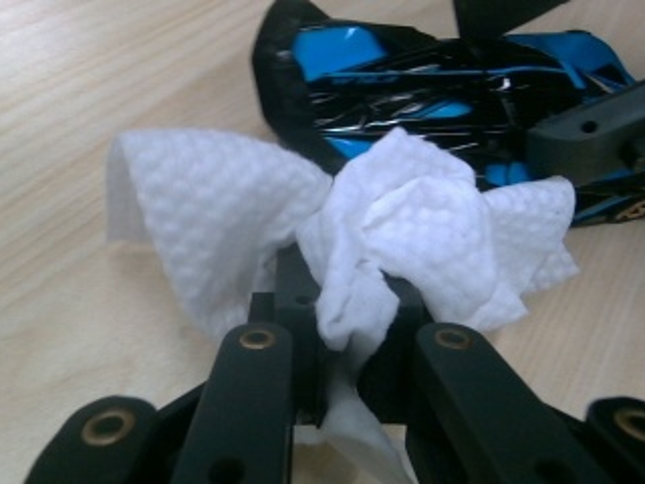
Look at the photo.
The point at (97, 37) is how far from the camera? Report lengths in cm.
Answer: Maybe 14.0 cm.
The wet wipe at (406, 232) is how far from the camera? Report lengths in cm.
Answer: Maybe 7.2 cm.
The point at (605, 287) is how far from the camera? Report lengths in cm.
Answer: Maybe 14.0 cm.
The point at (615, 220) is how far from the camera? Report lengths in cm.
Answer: Maybe 14.9 cm.
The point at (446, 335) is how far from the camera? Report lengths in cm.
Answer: Maybe 6.3 cm.
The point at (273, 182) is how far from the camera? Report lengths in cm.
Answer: Maybe 7.2 cm.
